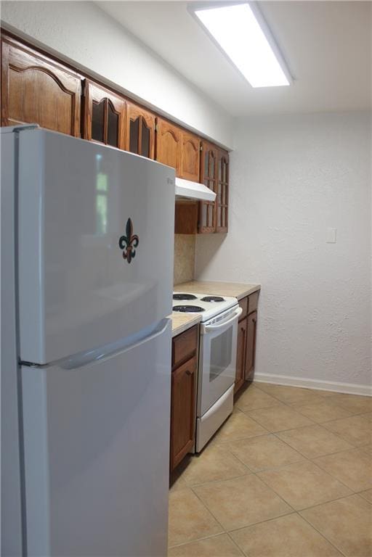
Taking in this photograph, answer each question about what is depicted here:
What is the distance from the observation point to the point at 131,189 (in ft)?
4.56

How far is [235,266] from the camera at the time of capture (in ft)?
13.9

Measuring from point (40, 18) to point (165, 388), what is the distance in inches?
55.7

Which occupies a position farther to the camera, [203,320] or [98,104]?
[203,320]

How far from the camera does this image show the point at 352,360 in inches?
155

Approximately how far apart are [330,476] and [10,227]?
2.34 meters

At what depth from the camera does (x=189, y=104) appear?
3059 millimetres

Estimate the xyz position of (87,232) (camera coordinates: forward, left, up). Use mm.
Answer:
(1211, 258, 121)

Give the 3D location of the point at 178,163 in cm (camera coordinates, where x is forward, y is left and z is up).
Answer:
(302, 5, 75)

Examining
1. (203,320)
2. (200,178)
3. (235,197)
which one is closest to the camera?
(203,320)

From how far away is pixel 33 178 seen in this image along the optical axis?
1080 mm

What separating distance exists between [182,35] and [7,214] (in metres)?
1.61

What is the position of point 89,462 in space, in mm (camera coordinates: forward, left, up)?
(1301, 273, -518)

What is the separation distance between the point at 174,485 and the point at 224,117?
282cm

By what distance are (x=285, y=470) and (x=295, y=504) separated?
13.4 inches

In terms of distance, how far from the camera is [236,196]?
4.19 meters

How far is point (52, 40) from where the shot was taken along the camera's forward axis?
170 centimetres

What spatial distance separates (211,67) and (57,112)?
129 cm

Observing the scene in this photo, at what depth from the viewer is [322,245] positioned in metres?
3.95

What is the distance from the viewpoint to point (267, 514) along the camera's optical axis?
2277mm

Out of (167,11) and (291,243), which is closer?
(167,11)

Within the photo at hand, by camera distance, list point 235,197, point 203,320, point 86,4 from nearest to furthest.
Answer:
point 86,4
point 203,320
point 235,197

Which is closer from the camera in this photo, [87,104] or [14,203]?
[14,203]
